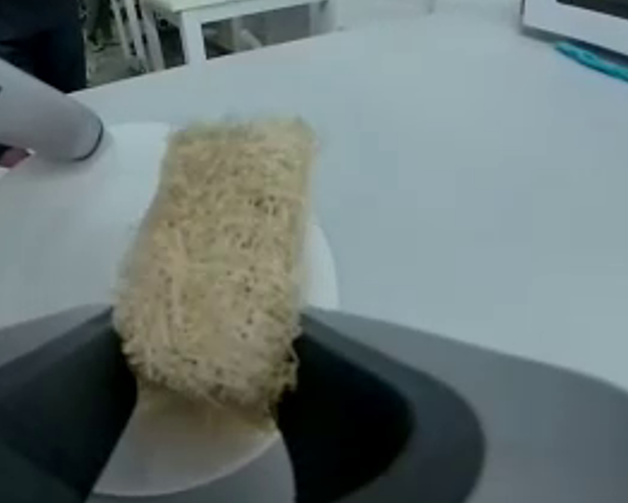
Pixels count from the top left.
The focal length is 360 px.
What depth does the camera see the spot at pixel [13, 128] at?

Approximately 98 millimetres.

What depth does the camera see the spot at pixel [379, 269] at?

Approximately 177 millimetres.

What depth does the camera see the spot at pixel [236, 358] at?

Approximately 101 millimetres.

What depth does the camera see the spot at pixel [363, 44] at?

Approximately 418 millimetres.

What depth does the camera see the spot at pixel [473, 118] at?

Approximately 279 millimetres.

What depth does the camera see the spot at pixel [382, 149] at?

Approximately 247 millimetres.

